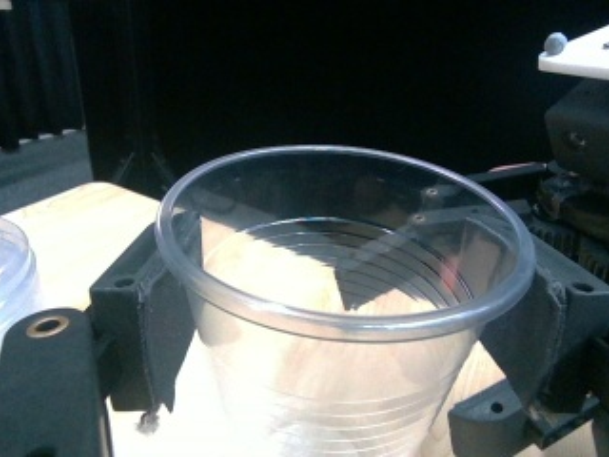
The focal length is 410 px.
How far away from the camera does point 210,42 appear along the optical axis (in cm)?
112.5

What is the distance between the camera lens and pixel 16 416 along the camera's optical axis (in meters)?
0.050

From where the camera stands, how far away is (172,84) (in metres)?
1.250

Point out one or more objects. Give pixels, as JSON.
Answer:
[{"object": "clear plastic cup", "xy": [337, 315]}]

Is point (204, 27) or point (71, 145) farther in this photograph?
point (71, 145)

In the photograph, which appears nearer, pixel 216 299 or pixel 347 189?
pixel 216 299

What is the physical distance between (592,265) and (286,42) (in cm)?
100.0

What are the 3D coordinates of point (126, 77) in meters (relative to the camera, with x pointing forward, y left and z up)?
(1.218, 0.537, 0.456)

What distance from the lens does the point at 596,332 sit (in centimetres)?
7.4

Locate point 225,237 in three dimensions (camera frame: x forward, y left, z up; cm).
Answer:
(11.3, 2.2, -0.2)

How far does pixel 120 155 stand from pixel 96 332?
1.468 metres

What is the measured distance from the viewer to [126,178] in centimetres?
137.0

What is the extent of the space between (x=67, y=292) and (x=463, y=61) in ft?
2.680

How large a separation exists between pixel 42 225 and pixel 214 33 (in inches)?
34.03

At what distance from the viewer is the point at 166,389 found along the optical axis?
82 mm

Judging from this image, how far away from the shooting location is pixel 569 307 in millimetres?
72

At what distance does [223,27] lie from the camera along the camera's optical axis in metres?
1.087
